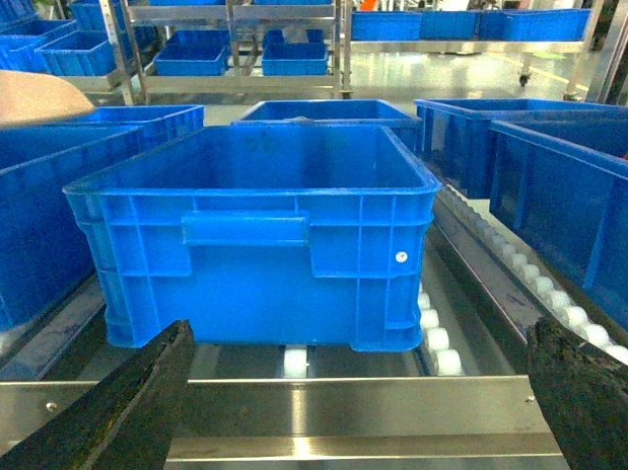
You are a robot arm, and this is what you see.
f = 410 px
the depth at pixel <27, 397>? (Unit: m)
Estimated at 0.334 metres.

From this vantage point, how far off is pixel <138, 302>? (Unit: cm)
Estimated at 38.3 centimetres.

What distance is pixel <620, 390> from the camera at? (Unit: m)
0.072 metres, roughly.

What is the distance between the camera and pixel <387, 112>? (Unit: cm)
The camera is 105.0 centimetres from pixel <387, 112>.

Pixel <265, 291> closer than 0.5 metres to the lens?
Yes.

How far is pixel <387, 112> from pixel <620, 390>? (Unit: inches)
It comes to 41.1 inches.

